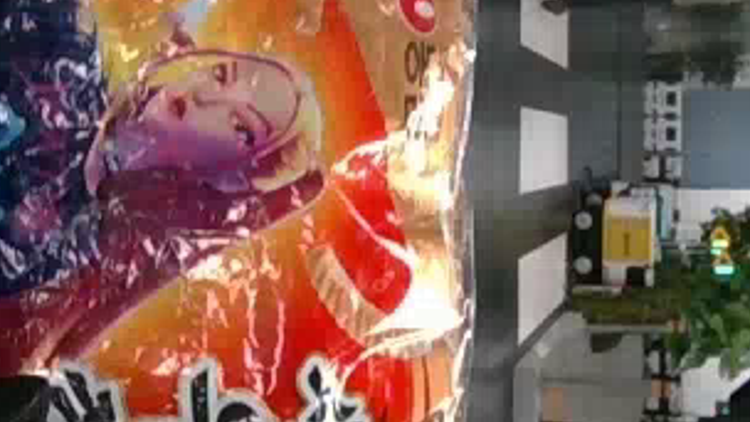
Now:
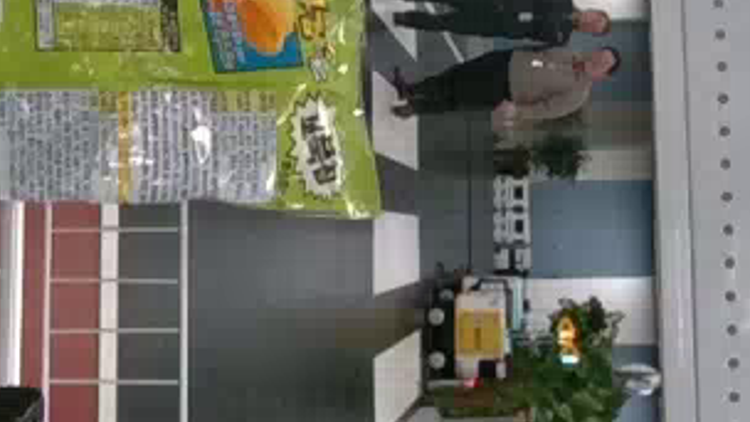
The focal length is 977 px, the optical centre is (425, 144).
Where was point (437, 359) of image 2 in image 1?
[584, 263]
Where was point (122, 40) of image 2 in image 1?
out of view
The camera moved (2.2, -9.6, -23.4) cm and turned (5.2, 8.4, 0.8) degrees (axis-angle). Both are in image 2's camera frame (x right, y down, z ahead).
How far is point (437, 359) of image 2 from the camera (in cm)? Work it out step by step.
Match in image 1: (584, 263)
Lens distortion: small
Without the rotation = (584, 263) rotated by (-5.2, -8.4, -0.8) degrees = (443, 351)
Shift in y = 351 - 359 = -8 px, too small to triangulate
Depth by eye ≈ 667.4 cm
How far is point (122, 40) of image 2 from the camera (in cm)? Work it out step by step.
Match in image 1: out of view, so can't triangulate
Depth by eye ≈ 46.7 cm
